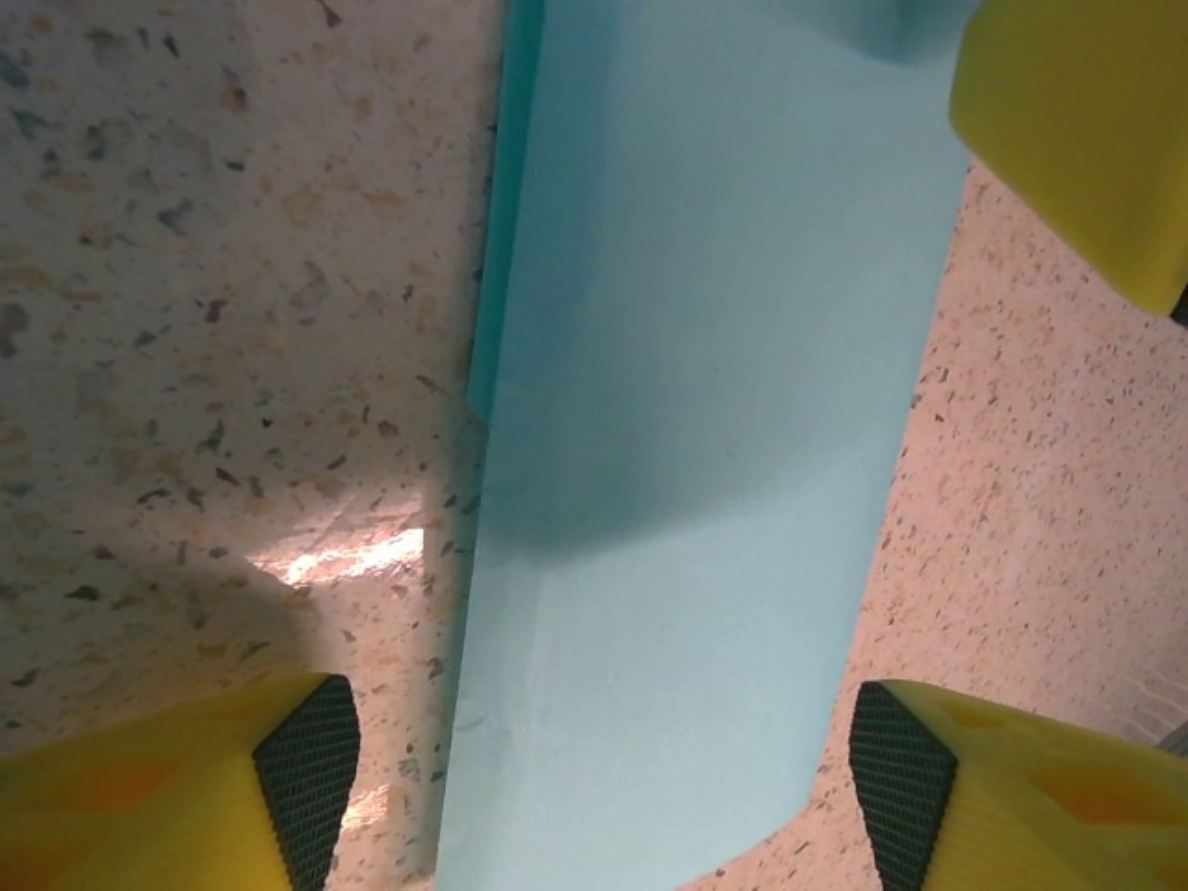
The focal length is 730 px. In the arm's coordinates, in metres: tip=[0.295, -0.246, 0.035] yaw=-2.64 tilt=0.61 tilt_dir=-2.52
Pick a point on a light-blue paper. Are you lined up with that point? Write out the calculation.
Light-blue paper: at (745, 166)
Going straight down, the gripper lands at: (512, 612)
Gap right in the image ≈ 0.040 m
Gap up in the image ≈ 0.063 m
Image right, in the arm's axes = (cos(yaw), sin(yaw)) = (cos(-2.64), sin(-2.64)) = (-0.877, -0.481)
Image up, in the arm's axes = (-sin(yaw), cos(yaw)) = (0.481, -0.877)
Move = gap right * image right + gap up * image up = 0.040 * (-0.877, -0.481) + 0.063 * (0.481, -0.877) = (-0.005, -0.074) m
Target = tip + move = (0.295, -0.246) + (-0.005, -0.074) = (0.290, -0.320) m
Length of the move = sqrt((-0.005)^2 + (-0.074)^2) = 0.074 m
Lined up (within 0.02 m)? 0.074 >= 0.02, so no
